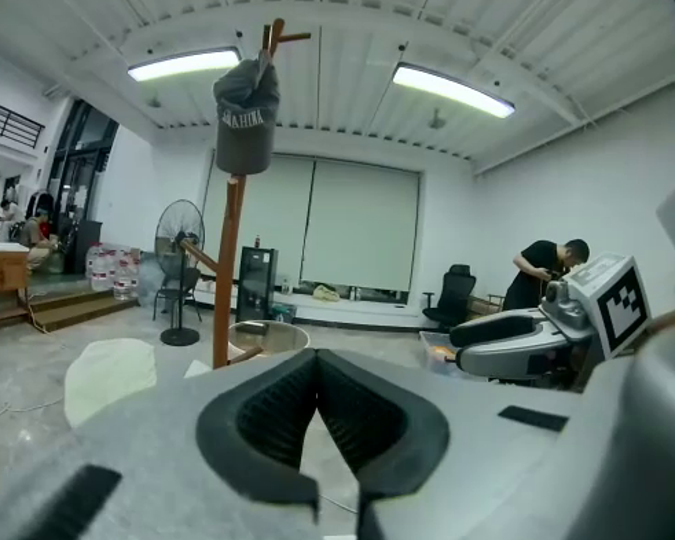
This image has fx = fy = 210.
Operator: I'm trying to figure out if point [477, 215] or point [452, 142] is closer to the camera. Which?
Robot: point [452, 142]
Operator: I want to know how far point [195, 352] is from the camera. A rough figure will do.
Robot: 1.6 meters
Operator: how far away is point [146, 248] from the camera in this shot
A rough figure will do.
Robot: 2.5 meters
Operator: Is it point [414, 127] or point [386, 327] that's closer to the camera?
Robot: point [414, 127]
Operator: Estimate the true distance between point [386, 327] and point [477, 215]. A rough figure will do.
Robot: 2.4 meters
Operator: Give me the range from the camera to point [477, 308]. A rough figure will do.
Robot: 2.7 meters
